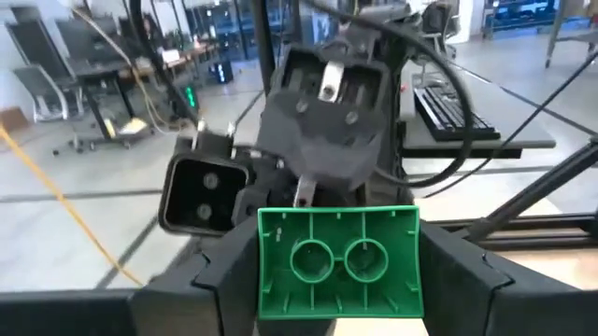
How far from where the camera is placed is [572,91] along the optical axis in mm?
3539

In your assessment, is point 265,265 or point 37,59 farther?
point 37,59

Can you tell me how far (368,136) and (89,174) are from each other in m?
3.96

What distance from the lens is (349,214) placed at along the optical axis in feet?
0.29

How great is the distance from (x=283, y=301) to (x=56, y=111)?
4.99 meters

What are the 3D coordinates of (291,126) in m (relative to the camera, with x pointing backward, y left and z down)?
(-0.143, 0.005, -0.021)

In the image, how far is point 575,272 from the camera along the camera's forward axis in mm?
482

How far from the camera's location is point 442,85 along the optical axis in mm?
1140

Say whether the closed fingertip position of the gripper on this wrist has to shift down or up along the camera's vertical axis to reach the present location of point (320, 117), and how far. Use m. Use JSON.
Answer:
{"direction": "up", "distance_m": 0.045}

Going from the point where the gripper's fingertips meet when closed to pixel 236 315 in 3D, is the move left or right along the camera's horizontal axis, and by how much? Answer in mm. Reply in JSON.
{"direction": "left", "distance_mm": 26}

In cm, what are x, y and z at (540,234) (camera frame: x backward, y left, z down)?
(-54.0, -43.1, 11.5)

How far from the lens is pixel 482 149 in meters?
0.78

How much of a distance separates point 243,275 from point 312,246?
0.02 meters

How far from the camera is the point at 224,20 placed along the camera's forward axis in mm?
5642

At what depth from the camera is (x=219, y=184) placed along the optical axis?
181 millimetres

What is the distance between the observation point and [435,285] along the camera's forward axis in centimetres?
7.9

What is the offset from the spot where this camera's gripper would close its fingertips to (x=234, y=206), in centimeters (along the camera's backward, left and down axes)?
(-7.1, 5.0, 0.2)

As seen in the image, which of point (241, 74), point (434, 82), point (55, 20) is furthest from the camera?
point (241, 74)

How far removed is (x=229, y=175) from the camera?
0.18 m

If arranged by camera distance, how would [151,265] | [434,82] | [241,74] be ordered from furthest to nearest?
[241,74], [151,265], [434,82]

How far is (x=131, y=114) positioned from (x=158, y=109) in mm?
371

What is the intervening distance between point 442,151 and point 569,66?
5297mm

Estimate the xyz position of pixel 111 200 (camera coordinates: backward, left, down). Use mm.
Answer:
(-2737, 1729, 265)

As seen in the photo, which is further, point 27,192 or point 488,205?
point 27,192

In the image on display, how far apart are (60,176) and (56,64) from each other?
1.48m

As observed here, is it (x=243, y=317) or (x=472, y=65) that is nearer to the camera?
(x=243, y=317)

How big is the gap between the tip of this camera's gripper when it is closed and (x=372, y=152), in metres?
0.05
